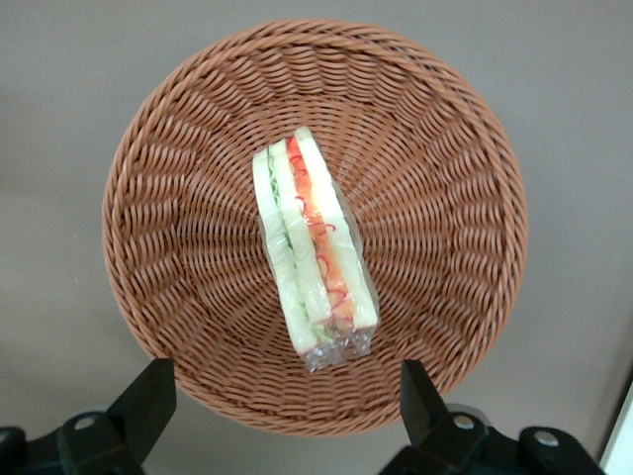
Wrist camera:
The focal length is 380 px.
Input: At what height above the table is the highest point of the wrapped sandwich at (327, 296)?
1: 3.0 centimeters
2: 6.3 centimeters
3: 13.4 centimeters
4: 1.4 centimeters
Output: 3
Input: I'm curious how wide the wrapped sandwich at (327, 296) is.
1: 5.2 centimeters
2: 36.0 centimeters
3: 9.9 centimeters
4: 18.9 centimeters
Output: 1
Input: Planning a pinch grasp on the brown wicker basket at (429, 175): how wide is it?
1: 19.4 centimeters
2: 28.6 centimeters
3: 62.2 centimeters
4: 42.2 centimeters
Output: 2
